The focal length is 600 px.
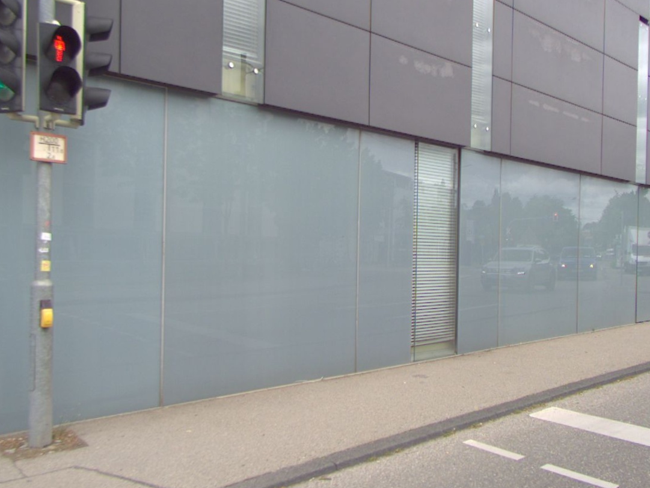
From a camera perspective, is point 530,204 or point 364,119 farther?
point 530,204

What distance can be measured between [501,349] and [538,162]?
3.10 meters

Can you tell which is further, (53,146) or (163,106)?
(163,106)

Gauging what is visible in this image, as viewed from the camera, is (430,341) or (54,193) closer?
(54,193)

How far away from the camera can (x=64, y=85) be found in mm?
4255

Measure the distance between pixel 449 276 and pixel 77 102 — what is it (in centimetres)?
554

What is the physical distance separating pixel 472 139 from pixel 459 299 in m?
2.16

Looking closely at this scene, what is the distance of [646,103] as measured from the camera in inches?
484

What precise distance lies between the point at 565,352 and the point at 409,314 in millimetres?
2420

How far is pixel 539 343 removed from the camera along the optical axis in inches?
360

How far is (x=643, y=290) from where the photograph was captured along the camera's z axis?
12398mm

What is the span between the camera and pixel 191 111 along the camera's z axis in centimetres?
565

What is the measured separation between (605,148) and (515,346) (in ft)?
14.1

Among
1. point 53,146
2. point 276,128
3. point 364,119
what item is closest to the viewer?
point 53,146

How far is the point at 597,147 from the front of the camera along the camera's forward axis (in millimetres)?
10769

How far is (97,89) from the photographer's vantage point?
458cm

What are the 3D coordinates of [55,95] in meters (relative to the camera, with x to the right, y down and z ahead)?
(-1.88, -1.00, 4.14)

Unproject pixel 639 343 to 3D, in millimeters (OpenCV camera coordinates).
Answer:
(4757, 1454, 9120)

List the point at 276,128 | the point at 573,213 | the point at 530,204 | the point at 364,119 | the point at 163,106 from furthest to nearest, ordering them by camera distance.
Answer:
the point at 573,213, the point at 530,204, the point at 364,119, the point at 276,128, the point at 163,106

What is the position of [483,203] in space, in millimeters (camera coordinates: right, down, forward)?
(2309, -565, 8754)

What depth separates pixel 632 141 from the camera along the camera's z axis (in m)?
11.7

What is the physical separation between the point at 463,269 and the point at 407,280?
1238mm

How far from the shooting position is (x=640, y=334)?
33.2 feet
